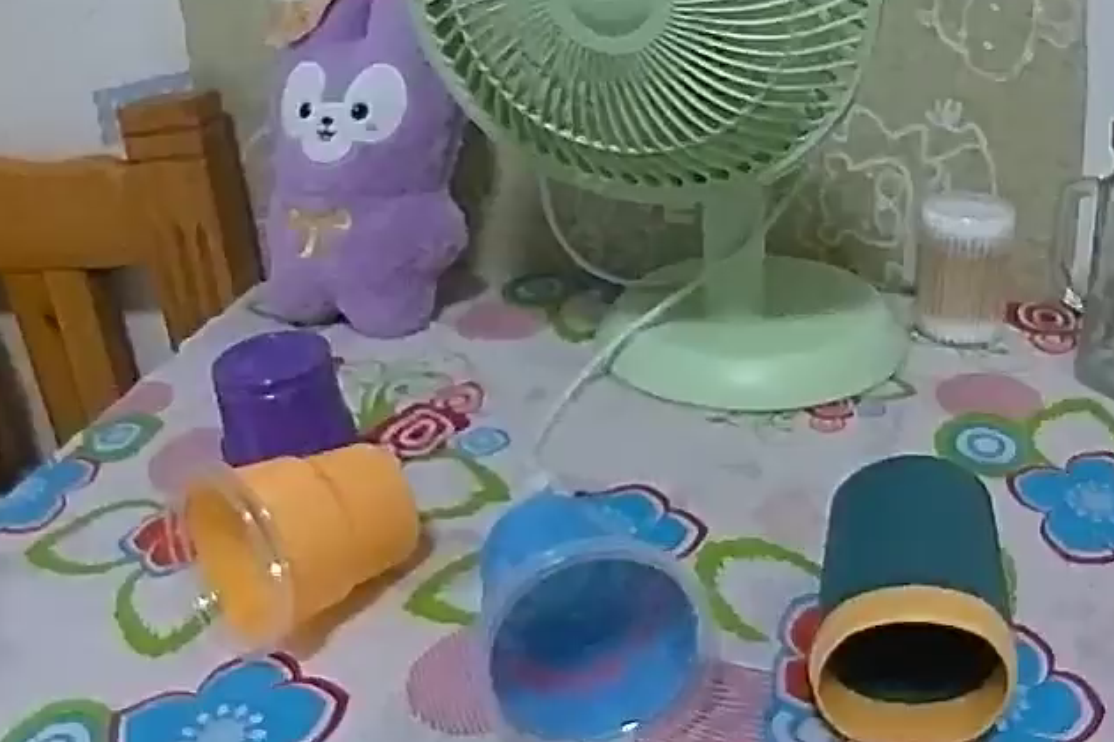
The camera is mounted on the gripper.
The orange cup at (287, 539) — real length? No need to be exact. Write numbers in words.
Nine centimetres
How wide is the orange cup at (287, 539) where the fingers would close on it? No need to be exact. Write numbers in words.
Six centimetres
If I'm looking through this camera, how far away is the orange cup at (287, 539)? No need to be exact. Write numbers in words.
Thirty-nine centimetres
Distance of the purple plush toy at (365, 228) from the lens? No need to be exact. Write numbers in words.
Sixty-three centimetres
